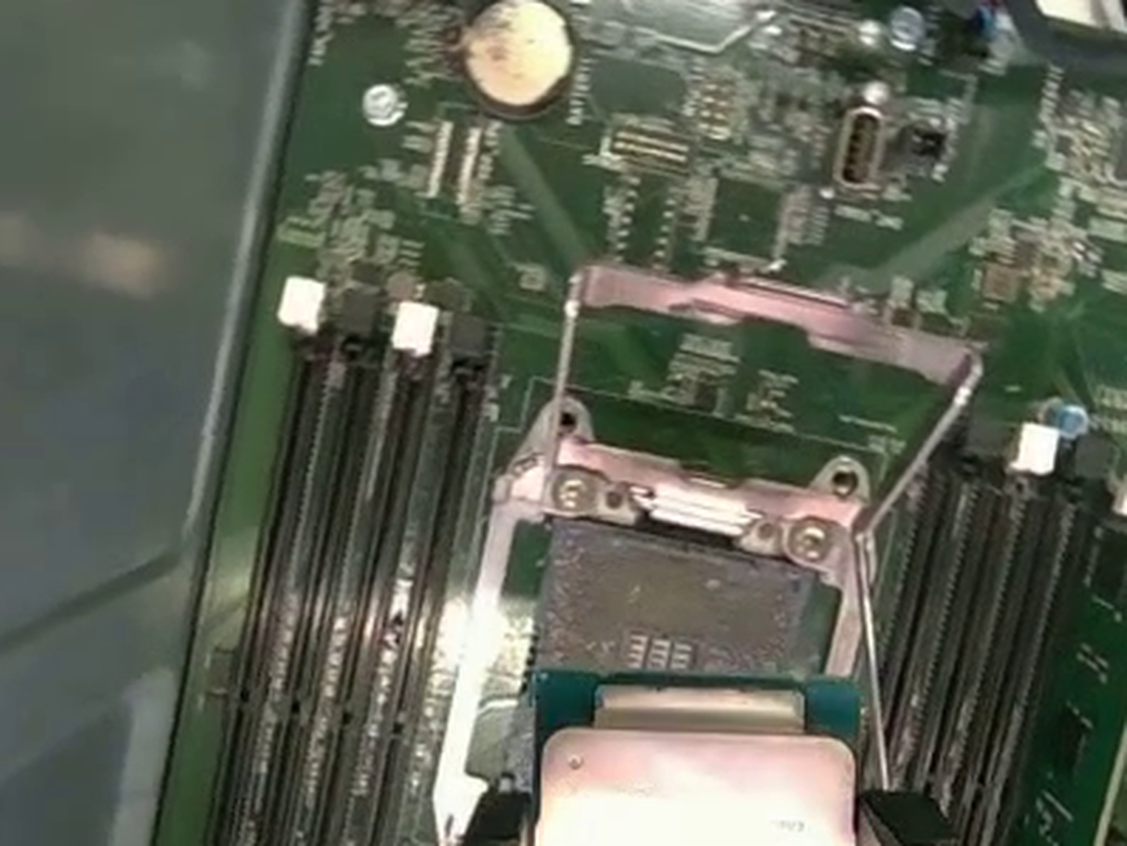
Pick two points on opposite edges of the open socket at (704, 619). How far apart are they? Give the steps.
Physical size ≈ 5.8 cm
Edge pixels: (539, 601), (832, 634)
Size in the image = √((832 − 539)² + (634 − 601)²) = 295 px
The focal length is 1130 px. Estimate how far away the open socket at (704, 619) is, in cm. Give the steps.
Distance from the camera = focal length × physical size ÷ size in the image = 1130 × 5.8 ÷ 295 = 22.2 cm
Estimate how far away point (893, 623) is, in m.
0.22
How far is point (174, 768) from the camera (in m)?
0.22
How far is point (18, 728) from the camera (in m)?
0.16
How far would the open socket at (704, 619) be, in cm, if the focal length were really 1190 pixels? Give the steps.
Distance from the camera = focal length × physical size ÷ size in the image = 1190 × 5.8 ÷ 295 = 23.4 cm
